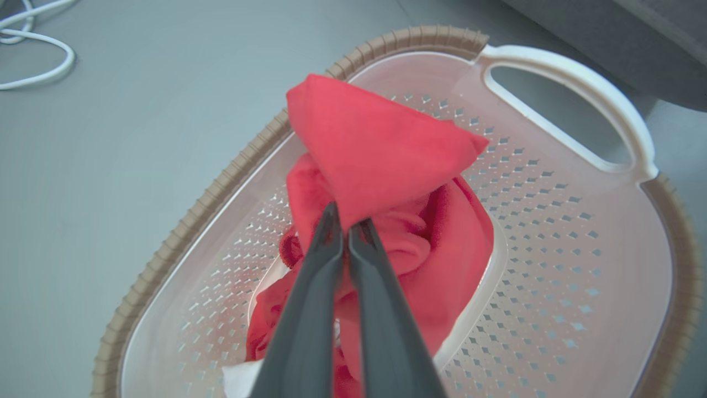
### For this image, is the point at <82, 341> less than 20 inches away from the camera?
Yes

### For this image, is the cream perforated plastic basket at <431, 34> less than 3 inches away from the camera?
No

### For this image, is the point at <645, 93> less than 5.2 inches away from the camera?
No

### For this image, is the point at <235, 259> less than 3 inches away from the camera?
No

